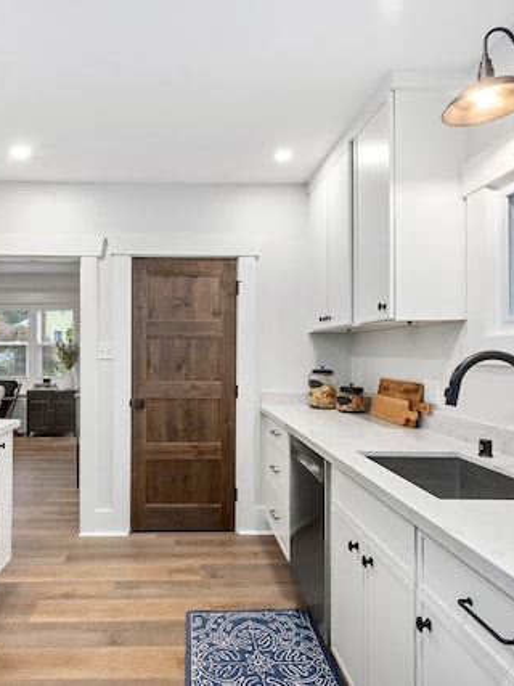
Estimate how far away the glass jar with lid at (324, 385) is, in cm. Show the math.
Endpoints: (322, 367), (322, 409)
Real span ≈ 29.7 cm
Span in pixels = 409 - 367 = 42 px
Focal length ≈ 500 px
Distance = focal length * real span / span in pixels = 500 * 29.7 / 42 = 353.6 cm
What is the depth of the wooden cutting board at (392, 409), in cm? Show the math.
Endpoints: (371, 403), (420, 417)
Real span ≈ 28.1 cm
Span in pixels = sqrt((420 - 371)^2 + (417 - 403)^2) = 51 px
Distance = focal length * real span / span in pixels = 500 * 28.1 / 51 = 275.5 cm
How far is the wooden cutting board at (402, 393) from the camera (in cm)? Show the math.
Endpoints: (376, 392), (431, 408)
Real span ≈ 30.8 cm
Span in pixels = sqrt((431 - 376)^2 + (408 - 392)^2) = 57 px
Distance = focal length * real span / span in pixels = 500 * 30.8 / 57 = 270.2 cm
